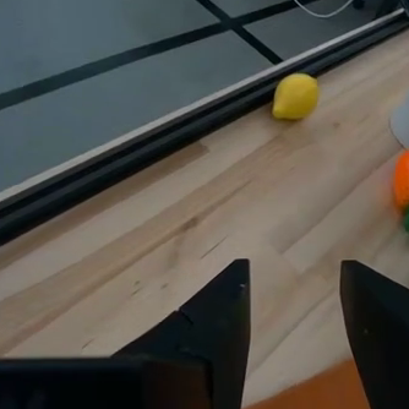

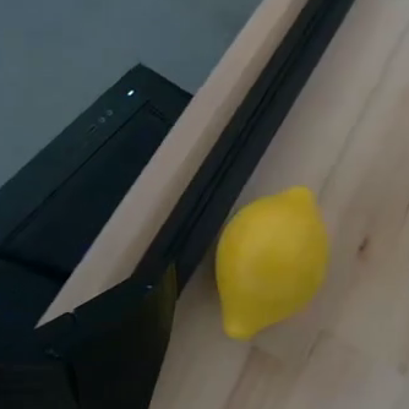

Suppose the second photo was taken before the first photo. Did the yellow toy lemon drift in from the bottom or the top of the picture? the bottom
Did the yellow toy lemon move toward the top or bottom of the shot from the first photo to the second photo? bottom
